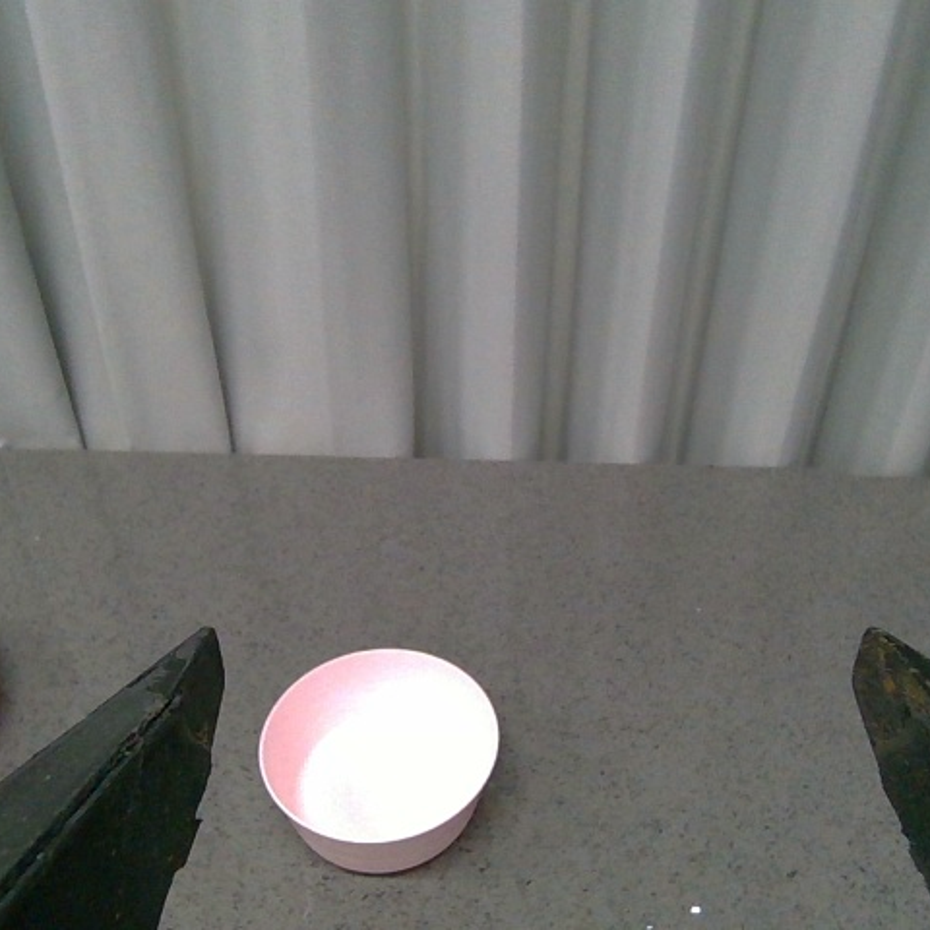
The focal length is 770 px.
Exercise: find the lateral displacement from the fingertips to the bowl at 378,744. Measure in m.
Left by 0.056m
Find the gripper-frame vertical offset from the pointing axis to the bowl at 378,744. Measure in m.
Down by 0.287m
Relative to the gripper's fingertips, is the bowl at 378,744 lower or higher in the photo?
Lower
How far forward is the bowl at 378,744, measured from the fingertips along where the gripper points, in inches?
Approximately 9.1in
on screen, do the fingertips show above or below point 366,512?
Below
